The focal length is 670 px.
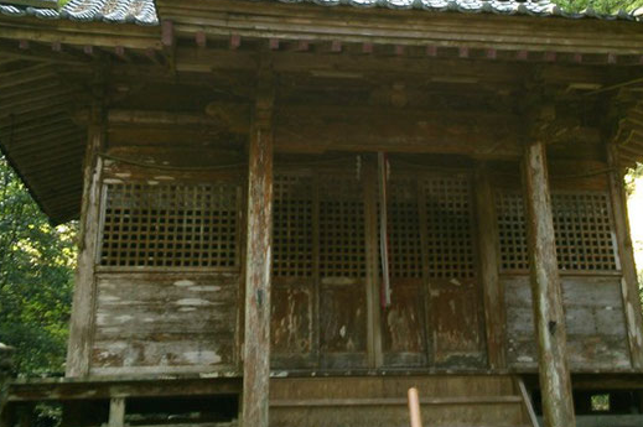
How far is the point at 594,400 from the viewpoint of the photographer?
44.3 ft

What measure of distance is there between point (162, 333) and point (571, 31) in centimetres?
479

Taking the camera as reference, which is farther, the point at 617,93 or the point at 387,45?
the point at 617,93

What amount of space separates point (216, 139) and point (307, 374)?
277 centimetres

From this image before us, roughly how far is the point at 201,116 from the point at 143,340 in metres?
2.39

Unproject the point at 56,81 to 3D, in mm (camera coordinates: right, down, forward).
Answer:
(-2722, -1366, 6903)

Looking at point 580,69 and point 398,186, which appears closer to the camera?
point 580,69

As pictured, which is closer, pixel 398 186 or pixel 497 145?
pixel 497 145

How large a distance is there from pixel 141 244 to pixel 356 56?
10.5 feet

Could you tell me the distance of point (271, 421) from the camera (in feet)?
19.5

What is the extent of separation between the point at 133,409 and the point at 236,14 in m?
4.66

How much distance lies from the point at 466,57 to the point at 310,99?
5.76 ft

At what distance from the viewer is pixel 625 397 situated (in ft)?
27.2

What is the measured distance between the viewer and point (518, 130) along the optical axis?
6604 millimetres

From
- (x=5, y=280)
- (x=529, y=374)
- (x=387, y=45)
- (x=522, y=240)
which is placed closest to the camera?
(x=387, y=45)

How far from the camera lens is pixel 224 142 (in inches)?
292

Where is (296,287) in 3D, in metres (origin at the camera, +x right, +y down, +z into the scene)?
(-0.27, 0.83, 7.52)

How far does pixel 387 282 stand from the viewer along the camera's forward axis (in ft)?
23.4

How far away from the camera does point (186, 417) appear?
27.8 feet

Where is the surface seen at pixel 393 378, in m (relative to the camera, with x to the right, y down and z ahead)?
(0.68, 1.56, 6.36)

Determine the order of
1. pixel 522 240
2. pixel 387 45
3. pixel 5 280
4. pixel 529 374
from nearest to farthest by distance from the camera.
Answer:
pixel 387 45 → pixel 529 374 → pixel 522 240 → pixel 5 280

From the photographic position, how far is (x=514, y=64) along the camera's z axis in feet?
20.3

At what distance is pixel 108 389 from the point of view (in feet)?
19.9
